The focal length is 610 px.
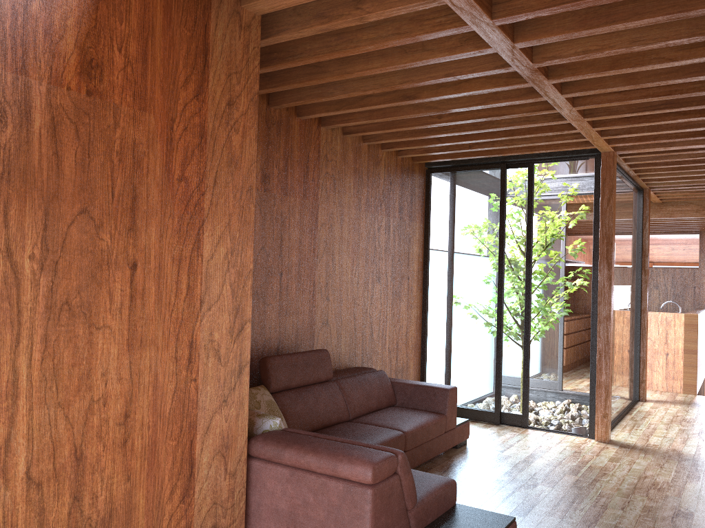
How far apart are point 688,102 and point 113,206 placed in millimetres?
3257

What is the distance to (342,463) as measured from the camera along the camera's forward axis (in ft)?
7.49

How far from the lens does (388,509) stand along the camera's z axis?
232 centimetres

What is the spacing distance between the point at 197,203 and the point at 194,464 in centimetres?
96

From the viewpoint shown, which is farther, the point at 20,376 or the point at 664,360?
the point at 664,360

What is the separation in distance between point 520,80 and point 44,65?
7.73ft

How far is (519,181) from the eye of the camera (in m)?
5.30

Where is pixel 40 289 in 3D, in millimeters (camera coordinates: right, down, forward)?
(-917, 61, 1737)

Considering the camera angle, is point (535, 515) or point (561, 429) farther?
point (561, 429)

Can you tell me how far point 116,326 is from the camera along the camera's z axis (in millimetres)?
1948

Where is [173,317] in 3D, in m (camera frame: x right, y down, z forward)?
(-0.66, 0.18, 2.14)

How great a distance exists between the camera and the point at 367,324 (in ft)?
15.9

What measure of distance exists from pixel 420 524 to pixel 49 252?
1.78 m

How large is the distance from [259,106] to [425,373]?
3005 millimetres

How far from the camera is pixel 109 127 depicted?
6.29 ft

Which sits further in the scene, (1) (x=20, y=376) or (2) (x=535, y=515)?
(2) (x=535, y=515)

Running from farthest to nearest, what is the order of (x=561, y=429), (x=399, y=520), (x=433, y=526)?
(x=561, y=429), (x=433, y=526), (x=399, y=520)

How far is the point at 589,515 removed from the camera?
327cm

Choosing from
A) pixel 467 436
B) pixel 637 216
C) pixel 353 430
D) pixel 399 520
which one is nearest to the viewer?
pixel 399 520

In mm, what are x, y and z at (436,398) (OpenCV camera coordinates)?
(529, 933, 4343)

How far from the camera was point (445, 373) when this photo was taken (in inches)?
219

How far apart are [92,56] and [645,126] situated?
144 inches

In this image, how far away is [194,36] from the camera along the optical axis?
7.24 ft
